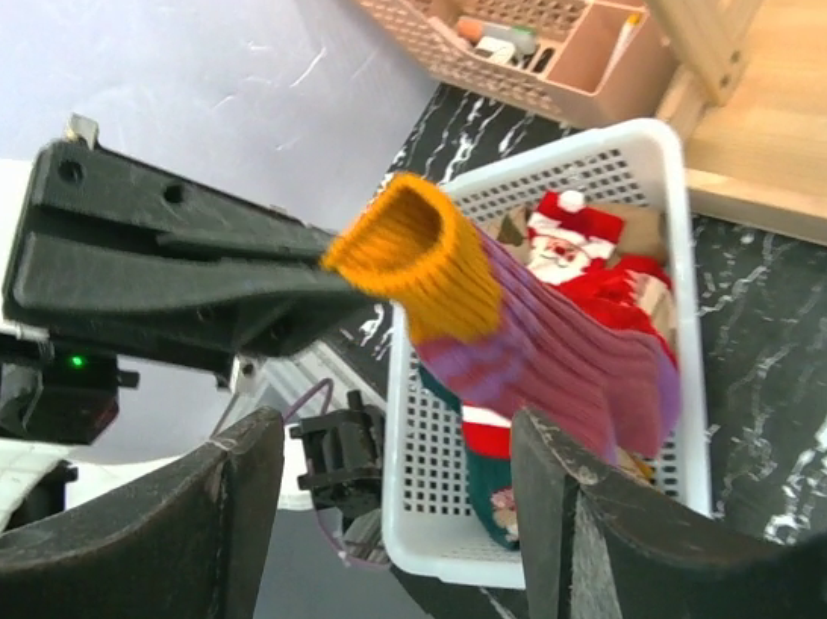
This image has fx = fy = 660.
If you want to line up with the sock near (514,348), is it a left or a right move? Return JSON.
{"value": "right"}
